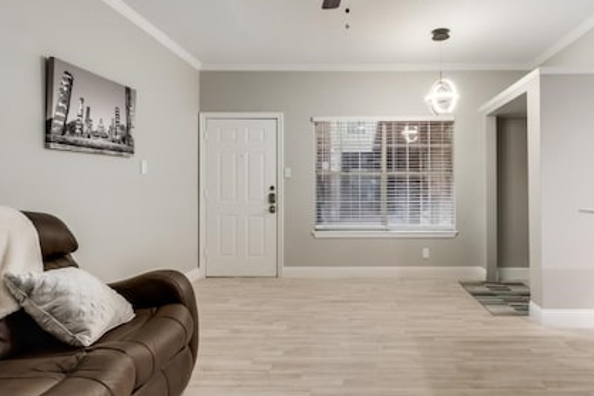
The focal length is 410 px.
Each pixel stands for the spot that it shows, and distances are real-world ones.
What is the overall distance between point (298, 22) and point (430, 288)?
3133mm

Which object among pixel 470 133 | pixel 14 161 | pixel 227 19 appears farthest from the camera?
pixel 470 133

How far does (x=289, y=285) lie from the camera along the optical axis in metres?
4.82

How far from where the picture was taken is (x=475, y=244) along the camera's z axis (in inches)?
199

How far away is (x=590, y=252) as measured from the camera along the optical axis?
3286 millimetres

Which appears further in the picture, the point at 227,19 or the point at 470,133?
the point at 470,133

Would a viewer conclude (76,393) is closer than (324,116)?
Yes

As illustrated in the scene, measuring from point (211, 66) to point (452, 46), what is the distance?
9.51 ft

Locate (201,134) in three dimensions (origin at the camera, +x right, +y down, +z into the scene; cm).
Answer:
(-120, -81, 533)

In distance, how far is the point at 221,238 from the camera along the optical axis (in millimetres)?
5345

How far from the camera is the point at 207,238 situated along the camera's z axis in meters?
5.35

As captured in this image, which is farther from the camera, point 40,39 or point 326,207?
point 326,207

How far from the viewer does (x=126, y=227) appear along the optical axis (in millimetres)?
3651

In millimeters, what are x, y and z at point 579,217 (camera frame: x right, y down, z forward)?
(2316, 157, 3276)

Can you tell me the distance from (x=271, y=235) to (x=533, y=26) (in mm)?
3653

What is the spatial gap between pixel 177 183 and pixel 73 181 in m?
1.79

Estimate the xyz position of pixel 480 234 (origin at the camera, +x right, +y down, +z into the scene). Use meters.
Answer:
(2.28, 0.45, 5.01)

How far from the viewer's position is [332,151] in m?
5.28

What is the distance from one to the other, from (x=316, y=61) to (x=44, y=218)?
12.1ft

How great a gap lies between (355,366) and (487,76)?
160 inches

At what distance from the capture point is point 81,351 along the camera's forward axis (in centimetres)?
181

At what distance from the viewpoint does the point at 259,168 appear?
17.3 feet

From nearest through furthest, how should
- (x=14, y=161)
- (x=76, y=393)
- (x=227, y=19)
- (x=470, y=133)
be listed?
1. (x=76, y=393)
2. (x=14, y=161)
3. (x=227, y=19)
4. (x=470, y=133)
